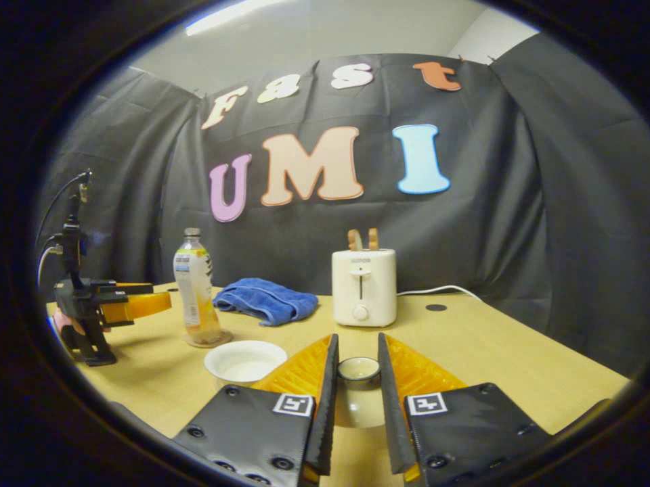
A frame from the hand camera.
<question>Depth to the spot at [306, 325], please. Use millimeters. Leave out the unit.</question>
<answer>461</answer>
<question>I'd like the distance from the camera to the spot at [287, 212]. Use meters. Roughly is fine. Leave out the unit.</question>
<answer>0.82</answer>
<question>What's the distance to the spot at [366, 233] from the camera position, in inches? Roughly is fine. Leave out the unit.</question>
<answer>29</answer>
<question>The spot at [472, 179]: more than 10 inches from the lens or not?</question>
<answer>yes</answer>
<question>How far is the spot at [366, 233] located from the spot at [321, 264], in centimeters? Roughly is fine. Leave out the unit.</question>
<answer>21</answer>
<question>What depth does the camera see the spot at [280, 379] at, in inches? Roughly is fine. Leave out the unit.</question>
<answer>3</answer>
